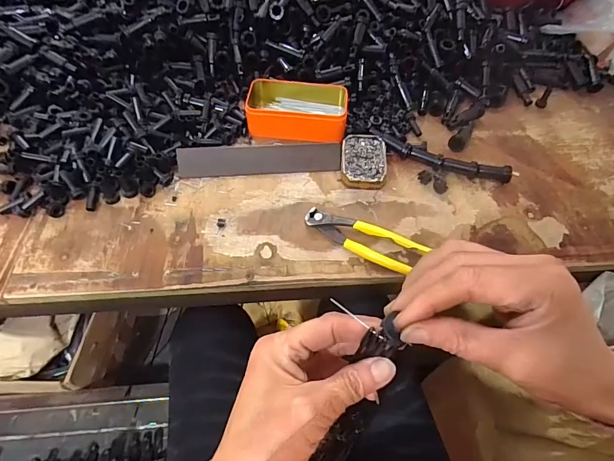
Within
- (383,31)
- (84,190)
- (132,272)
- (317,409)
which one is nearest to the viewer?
(317,409)

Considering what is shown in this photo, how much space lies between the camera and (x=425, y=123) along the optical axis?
0.58 metres

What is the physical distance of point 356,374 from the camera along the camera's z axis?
232 mm

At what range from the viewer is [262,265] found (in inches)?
17.71

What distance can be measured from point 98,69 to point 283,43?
0.28 meters

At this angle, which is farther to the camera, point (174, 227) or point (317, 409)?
point (174, 227)

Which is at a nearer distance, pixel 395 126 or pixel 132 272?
pixel 132 272

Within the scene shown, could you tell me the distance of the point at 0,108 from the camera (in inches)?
21.75

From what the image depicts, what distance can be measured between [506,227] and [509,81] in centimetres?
29.0

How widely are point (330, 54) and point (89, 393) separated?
902 millimetres

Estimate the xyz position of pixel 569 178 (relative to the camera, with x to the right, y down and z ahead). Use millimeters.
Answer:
(371, -74, 514)

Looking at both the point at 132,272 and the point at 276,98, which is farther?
the point at 276,98

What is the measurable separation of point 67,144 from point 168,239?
187 mm

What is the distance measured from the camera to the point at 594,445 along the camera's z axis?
0.41 meters

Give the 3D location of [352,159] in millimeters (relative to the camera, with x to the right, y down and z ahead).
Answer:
(63, -98, 523)

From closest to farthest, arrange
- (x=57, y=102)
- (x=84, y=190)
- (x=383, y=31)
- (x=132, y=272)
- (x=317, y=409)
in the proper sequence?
(x=317, y=409)
(x=132, y=272)
(x=84, y=190)
(x=57, y=102)
(x=383, y=31)

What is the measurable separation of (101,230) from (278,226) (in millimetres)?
210

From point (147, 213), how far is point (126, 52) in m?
0.28

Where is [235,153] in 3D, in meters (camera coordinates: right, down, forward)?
(-0.096, -0.105, 0.526)

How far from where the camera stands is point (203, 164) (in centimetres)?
52.3

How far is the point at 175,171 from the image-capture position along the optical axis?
51.8 centimetres

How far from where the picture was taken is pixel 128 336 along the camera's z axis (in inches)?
42.99

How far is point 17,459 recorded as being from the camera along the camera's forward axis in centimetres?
96.3
